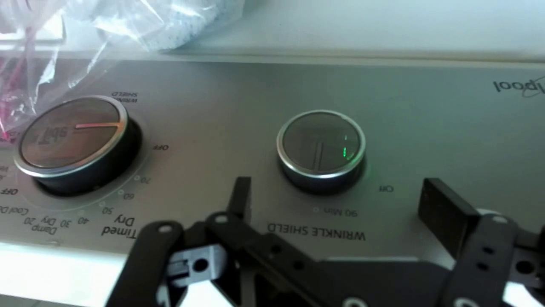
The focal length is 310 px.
So how far away from us is pixel [405, 161] in this picture? Use millimetres. Reply in plain English.
The distance between the camera and pixel [405, 161] comes out to 181 mm.
How far is pixel [51, 27] away from pixel [518, 212]? Use millimetres. Reply in plain English.
Measured in 3D, the distance from pixel [51, 27] to pixel [518, 212] is 330 mm.
how far away is pixel [314, 56] from the camera in this shot
Use millimetres. Reply in plain English.
From where the picture was taken, pixel [314, 56] is about 269 mm away.
How far back from the lens is pixel [518, 212]? Use millimetres. Reply in plain English.
The camera is separated from pixel [518, 212] by 155 mm.
Which is farther away in this picture, pixel [385, 258] or pixel [51, 27]? Reply in plain English.
Comparing pixel [385, 258] with pixel [51, 27], the object at greater depth is pixel [51, 27].
